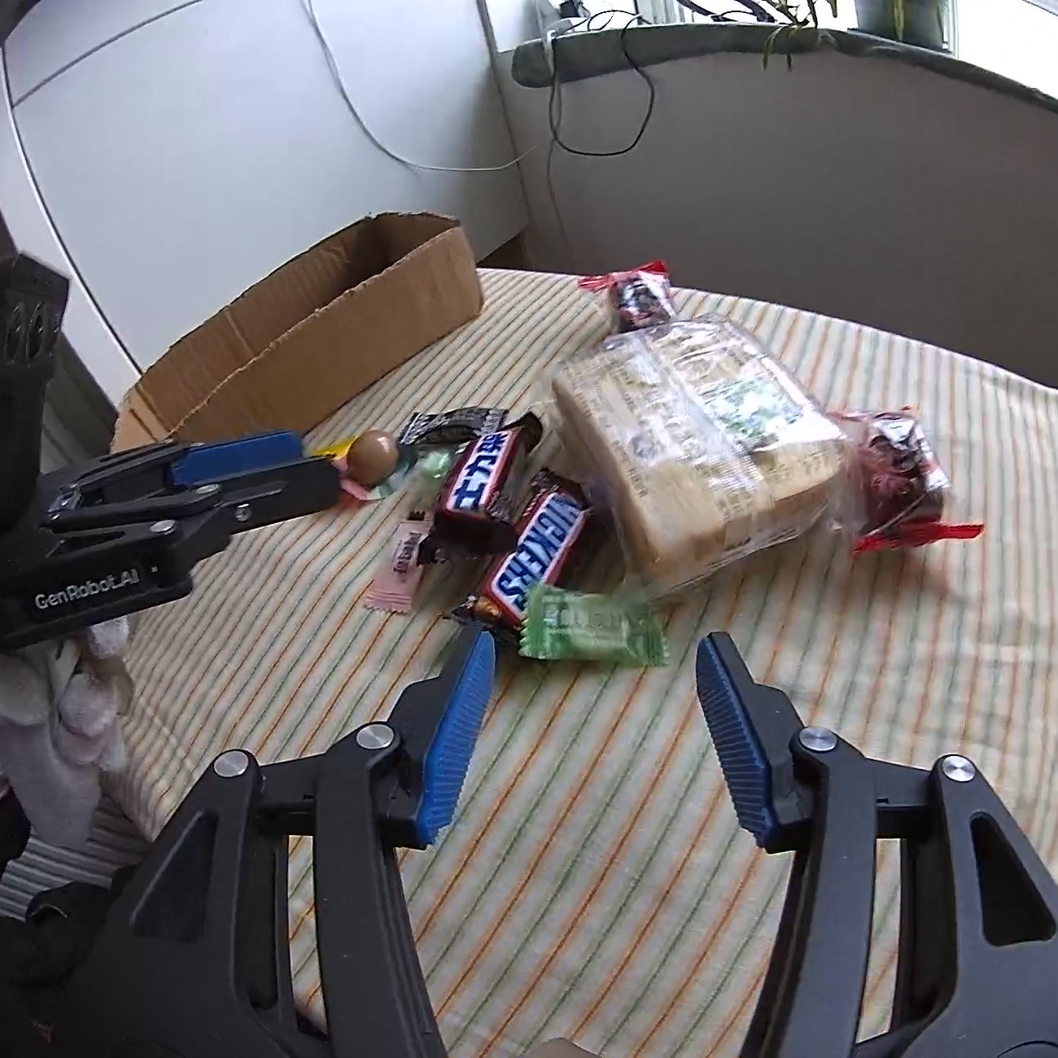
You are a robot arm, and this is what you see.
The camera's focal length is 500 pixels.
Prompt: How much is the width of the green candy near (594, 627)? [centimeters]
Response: I'd put it at 2.2 cm.

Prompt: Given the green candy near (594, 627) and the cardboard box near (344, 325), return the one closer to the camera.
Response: That would be the green candy.

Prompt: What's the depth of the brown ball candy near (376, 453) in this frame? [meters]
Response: 0.221 m or so.

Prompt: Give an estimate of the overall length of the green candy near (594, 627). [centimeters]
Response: It's about 4.7 cm long.

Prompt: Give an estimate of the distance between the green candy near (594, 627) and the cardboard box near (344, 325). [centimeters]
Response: Estimated: 21.0 cm.

